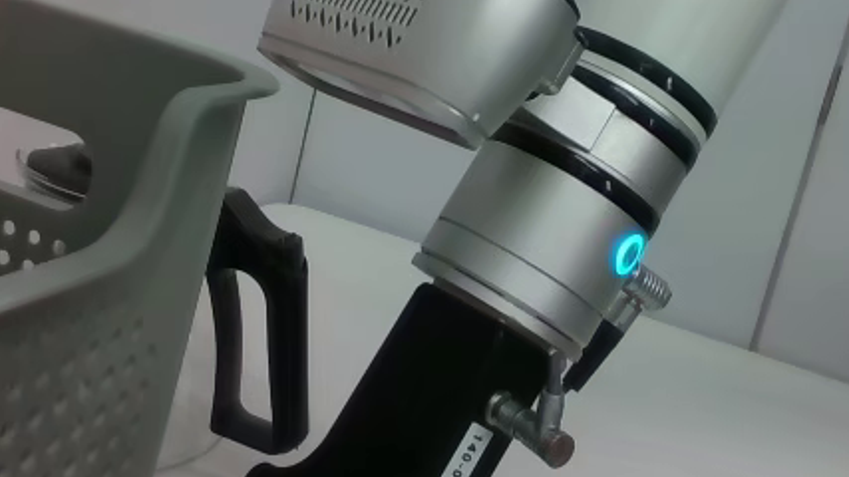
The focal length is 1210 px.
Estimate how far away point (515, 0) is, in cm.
31.0
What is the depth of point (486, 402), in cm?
33.9
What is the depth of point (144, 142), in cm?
37.7
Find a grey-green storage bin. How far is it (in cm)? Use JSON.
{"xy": [40, 315], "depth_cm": 26.3}
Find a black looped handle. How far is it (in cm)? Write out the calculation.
Pixel: (253, 245)
Edge pixels: (256, 203), (260, 449)
Size in pixels = √((260 - 256)² + (449 - 203)²) = 246 px
True size ≈ 10.4 cm
Distance from the camera = focal length × true size / size in pixels = 1210 × 10.4 / 246 = 51.2 cm
